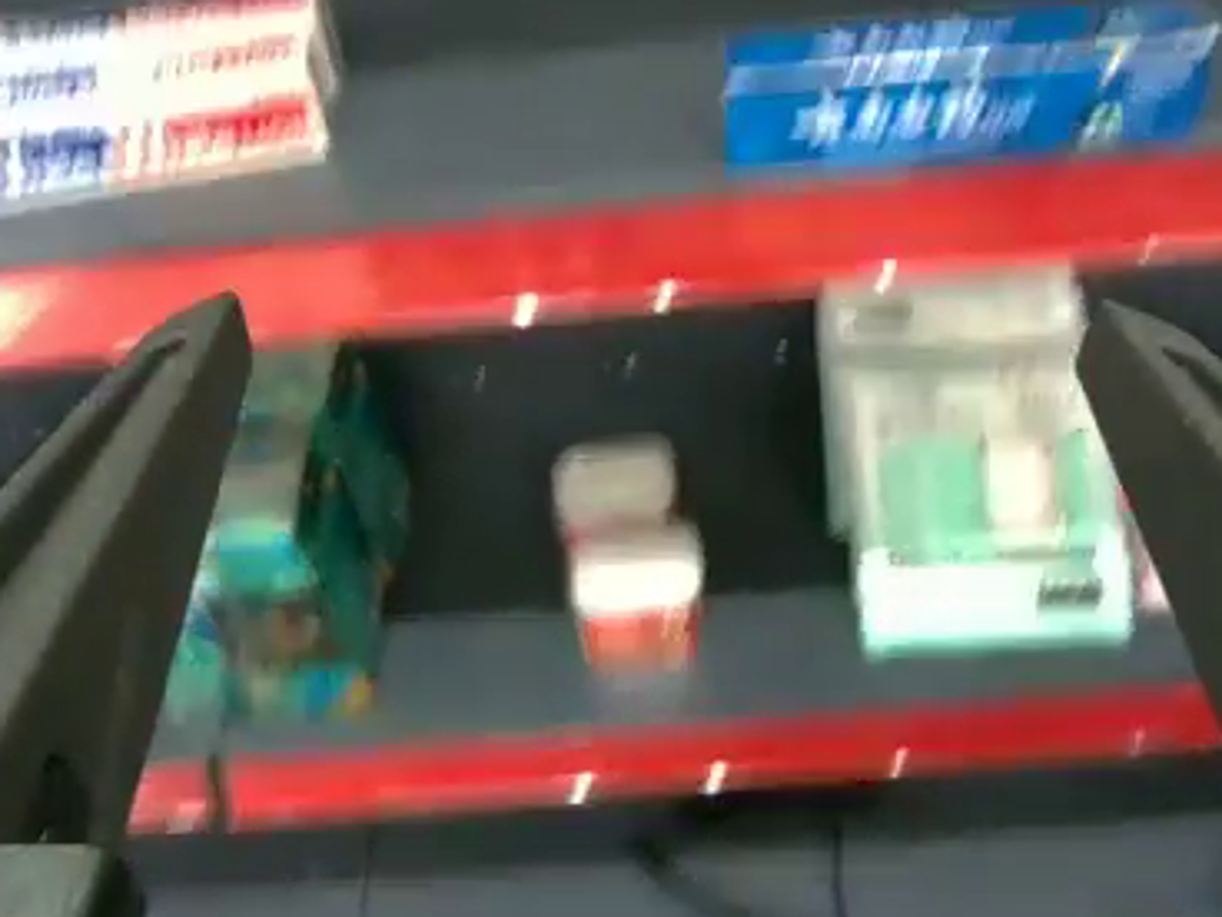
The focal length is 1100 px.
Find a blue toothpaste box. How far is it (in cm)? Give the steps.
Location: (1067, 78)
Opposite edges: (725, 100), (1206, 69)
Apparent size = sqrt((1206 - 725)^2 + (100 - 69)^2) = 482 px
Real size ≈ 17.7 cm
Depth = focal length * real size / apparent size = 1100 * 17.7 / 482 = 40.4 cm
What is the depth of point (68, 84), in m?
0.471
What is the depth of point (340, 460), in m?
0.713
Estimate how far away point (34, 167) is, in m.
0.469
